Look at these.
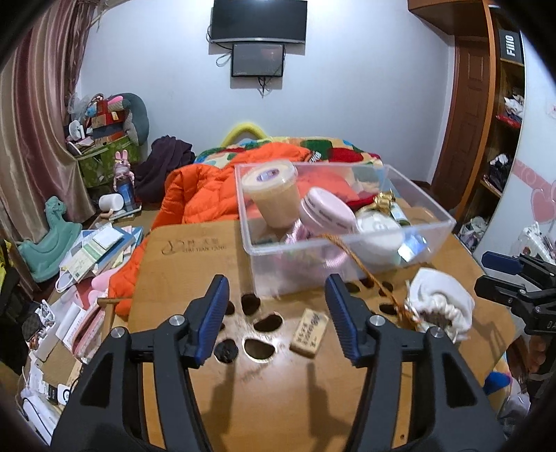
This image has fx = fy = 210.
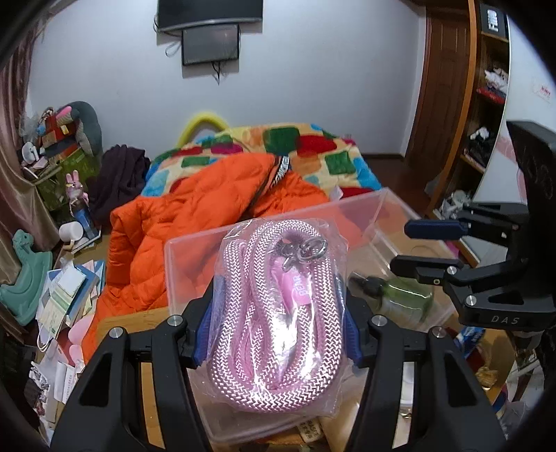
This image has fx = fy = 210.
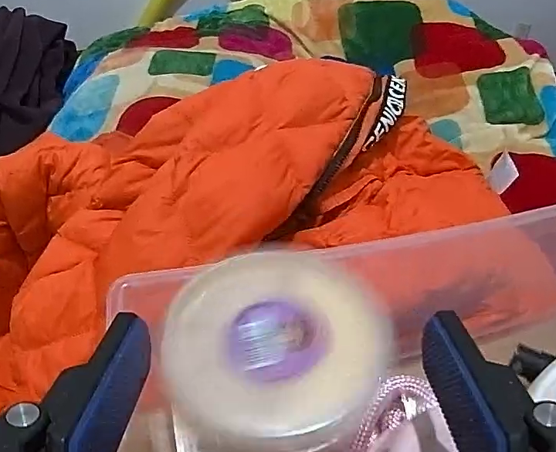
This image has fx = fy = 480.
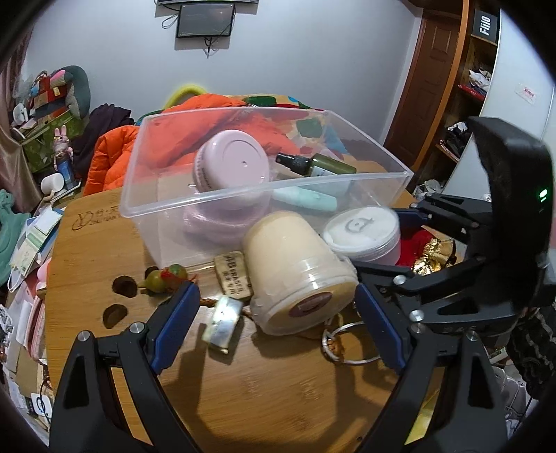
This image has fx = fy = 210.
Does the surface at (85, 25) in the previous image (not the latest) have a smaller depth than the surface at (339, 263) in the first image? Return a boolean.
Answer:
False
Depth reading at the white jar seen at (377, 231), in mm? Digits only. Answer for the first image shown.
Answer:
178
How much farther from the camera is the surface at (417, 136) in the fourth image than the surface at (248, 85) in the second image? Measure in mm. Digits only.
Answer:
374
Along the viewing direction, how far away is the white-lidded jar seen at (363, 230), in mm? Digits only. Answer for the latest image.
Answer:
153
